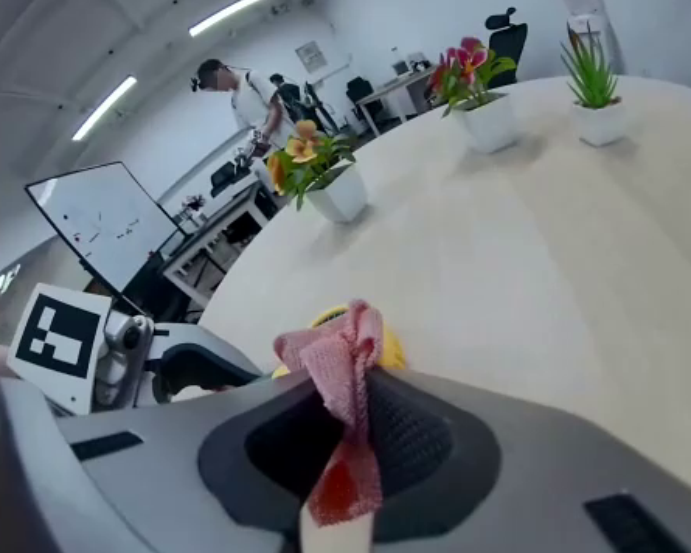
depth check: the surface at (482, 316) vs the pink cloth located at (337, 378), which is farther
Farther: the surface at (482, 316)
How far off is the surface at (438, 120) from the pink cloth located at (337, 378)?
Best guess: 61.7 centimeters.
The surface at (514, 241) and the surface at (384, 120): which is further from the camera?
Looks like the surface at (384, 120).
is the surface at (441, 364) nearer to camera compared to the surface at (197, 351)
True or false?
True.
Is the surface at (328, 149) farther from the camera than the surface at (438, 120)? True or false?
False.
